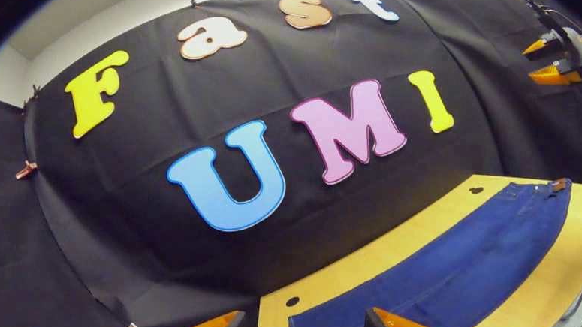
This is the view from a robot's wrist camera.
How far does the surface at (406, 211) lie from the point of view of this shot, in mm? The distance between the lens and the surface at (406, 211) is 822 millimetres.
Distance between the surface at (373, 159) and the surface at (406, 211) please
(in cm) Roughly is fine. Between the surface at (373, 159) and the surface at (406, 211), the distance is 27 centimetres.
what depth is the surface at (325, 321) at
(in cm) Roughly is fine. The z-distance from the camera to the surface at (325, 321) is 49 centimetres.
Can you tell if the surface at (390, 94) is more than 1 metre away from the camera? No.
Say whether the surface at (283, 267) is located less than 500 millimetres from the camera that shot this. No.
